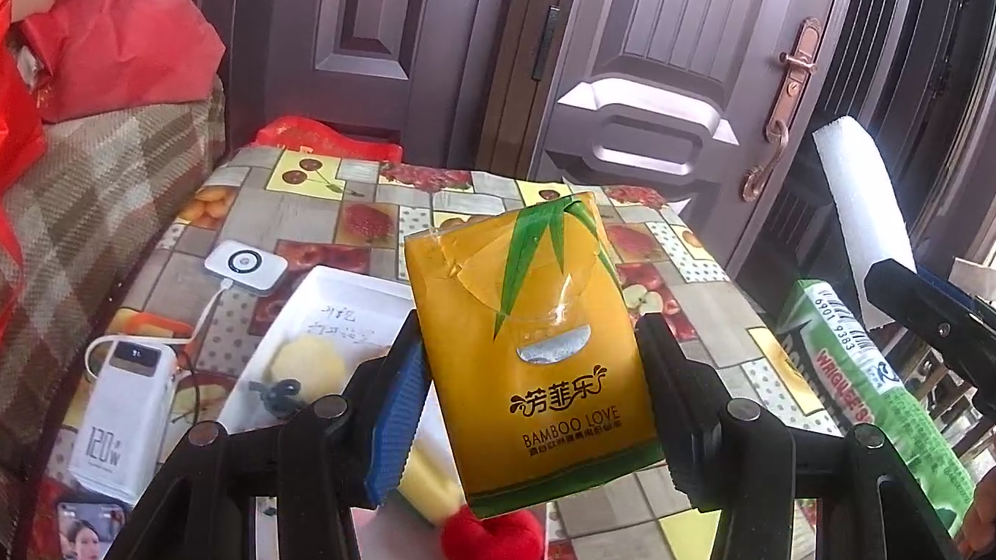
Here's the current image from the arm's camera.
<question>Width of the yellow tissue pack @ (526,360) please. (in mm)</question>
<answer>49mm</answer>
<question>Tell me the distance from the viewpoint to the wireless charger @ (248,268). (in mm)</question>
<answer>430mm</answer>
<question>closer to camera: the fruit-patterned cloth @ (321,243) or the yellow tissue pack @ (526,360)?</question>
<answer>the yellow tissue pack</answer>
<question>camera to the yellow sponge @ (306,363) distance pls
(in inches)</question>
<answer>13.6in</answer>
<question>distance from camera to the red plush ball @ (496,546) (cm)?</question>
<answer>23.3cm</answer>
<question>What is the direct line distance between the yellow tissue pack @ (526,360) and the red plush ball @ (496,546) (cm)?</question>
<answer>22.6cm</answer>
